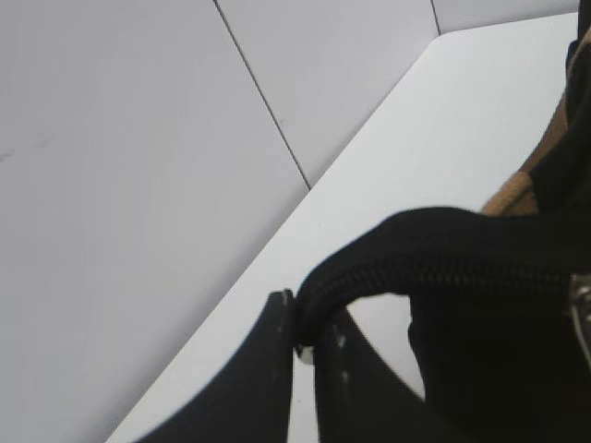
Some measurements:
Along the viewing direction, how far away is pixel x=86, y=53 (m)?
~0.401 meters
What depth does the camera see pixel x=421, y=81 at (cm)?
~75.2 centimeters
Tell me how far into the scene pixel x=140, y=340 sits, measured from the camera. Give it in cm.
~46.7 centimeters
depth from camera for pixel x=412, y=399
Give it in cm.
~7.3 centimeters
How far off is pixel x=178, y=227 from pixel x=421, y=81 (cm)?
~48.2 centimeters
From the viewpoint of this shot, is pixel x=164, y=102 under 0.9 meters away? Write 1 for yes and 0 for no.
1
